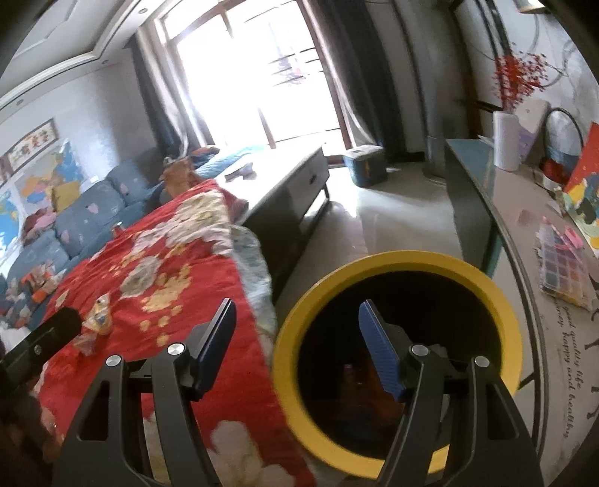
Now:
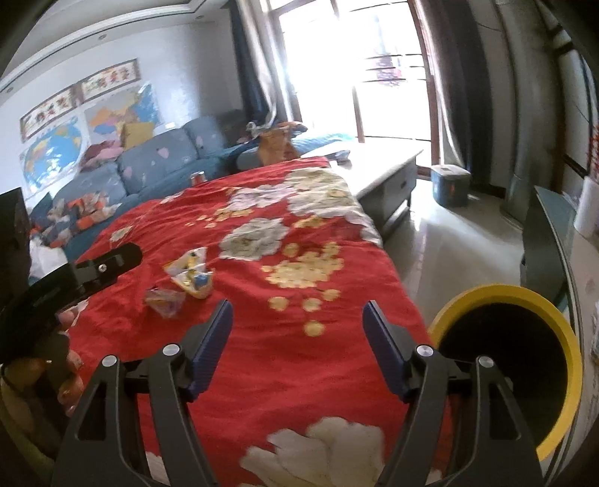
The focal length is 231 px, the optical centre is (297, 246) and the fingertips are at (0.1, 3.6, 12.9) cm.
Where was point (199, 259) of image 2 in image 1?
[103, 304]
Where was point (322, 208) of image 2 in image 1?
[188, 234]
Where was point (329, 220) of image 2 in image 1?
[189, 244]
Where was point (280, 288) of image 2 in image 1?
[148, 313]
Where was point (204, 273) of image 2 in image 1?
[104, 314]
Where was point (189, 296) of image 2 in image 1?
[98, 334]
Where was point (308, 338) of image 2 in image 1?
[158, 348]
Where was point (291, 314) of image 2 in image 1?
[151, 332]
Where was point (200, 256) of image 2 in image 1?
[104, 301]
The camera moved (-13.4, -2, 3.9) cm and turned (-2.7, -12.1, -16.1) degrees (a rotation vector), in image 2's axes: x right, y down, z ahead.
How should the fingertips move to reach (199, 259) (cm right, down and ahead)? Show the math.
In image 1: (103, 304)
Lens distortion: too large to triangulate
Depth ~ 29.1 cm
Right of the camera ~ -13.3 cm
Down from the camera ~ 1.8 cm
Offset = (right, down, depth) - fingertips = (-13.3, 1.8, 29.1) - (0.1, 3.6, 12.9) = (-13.4, -1.8, 16.2) cm
Between the fingers? no
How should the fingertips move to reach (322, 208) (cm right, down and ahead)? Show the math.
In image 1: (188, 234)
Lens distortion: too large to triangulate
Depth ~ 36.3 cm
Right of the camera = (x - centre x) * depth / focal length = (322 - 297) * 36.3 / 231 = 3.9 cm
Down from the camera = (y - centre y) * depth / focal length = (208 - 246) * 36.3 / 231 = -6.0 cm
Offset = (right, down, depth) - fingertips = (3.9, -6.0, 36.3) - (0.1, 3.6, 12.9) = (3.8, -9.6, 23.4) cm
Between the fingers? no
